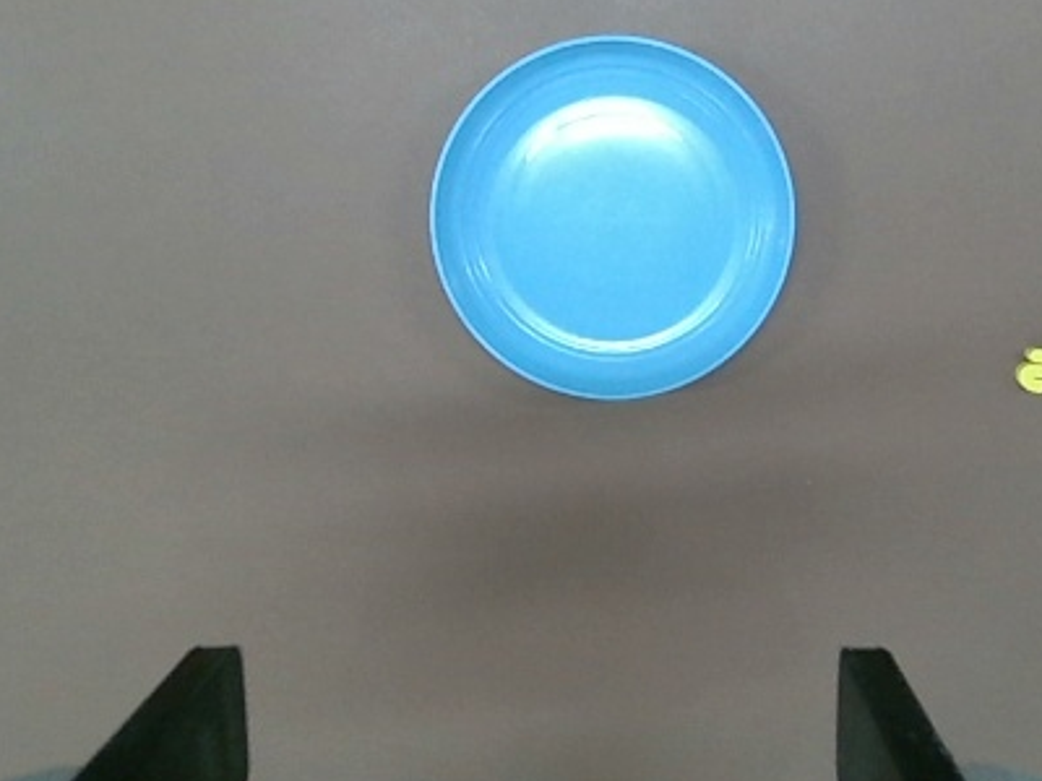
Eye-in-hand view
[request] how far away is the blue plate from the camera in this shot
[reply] It's about 56.2 cm away.
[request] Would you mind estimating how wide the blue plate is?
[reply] It measures about 19.6 cm.
